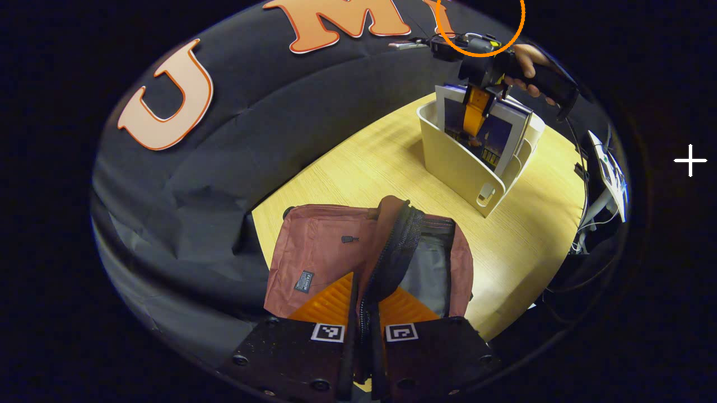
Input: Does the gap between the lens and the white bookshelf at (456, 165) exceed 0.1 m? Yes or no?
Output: Yes.
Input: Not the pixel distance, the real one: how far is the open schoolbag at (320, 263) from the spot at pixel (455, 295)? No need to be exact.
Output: Around 0.27 m.
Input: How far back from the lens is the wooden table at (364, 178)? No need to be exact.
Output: Around 0.51 m.
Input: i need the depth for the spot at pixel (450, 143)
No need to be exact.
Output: Around 0.29 m.
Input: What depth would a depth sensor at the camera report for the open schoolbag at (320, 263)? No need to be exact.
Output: Around 0.34 m.
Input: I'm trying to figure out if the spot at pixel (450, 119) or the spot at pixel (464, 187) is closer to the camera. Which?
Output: The spot at pixel (450, 119).
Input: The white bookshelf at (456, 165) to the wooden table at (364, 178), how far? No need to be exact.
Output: Around 0.27 m.
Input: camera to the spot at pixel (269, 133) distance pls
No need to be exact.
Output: Around 0.40 m.
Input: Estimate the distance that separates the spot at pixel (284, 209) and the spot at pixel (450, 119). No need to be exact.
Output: Around 0.55 m.
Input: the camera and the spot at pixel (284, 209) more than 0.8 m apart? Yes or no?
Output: No.
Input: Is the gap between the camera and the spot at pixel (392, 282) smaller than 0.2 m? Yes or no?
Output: Yes.
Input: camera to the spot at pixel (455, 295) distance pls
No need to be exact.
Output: Around 0.25 m.
